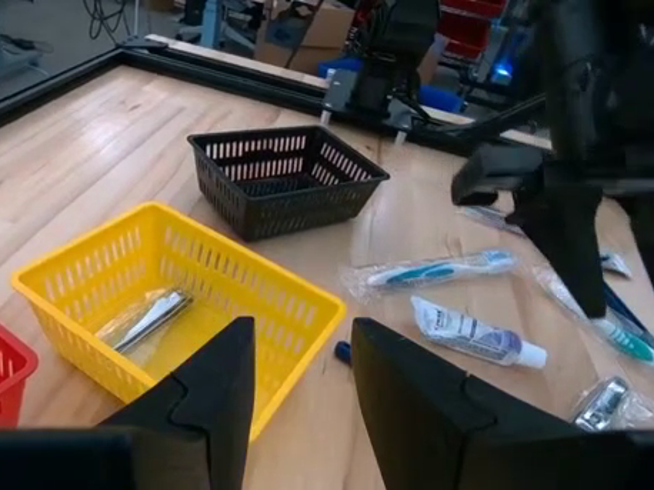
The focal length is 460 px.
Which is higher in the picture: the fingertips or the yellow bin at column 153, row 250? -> The yellow bin at column 153, row 250.
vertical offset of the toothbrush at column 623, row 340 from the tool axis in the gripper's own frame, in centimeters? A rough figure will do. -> Down by 13 centimeters.
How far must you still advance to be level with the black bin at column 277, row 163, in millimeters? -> ~383 millimeters.
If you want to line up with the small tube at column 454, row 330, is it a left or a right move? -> Right.
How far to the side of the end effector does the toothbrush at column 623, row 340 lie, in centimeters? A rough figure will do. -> Right by 28 centimeters.
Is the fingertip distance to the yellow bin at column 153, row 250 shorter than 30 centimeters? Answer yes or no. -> Yes.
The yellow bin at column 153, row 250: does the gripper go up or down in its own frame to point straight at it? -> Down.
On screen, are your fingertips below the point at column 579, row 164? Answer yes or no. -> Yes.
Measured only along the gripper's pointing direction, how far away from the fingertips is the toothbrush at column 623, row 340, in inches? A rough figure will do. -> ~9 inches.
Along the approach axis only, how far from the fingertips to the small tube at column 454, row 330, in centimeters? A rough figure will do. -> ~20 centimeters.
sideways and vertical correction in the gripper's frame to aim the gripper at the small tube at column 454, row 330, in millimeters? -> Right by 129 millimeters, down by 107 millimeters.
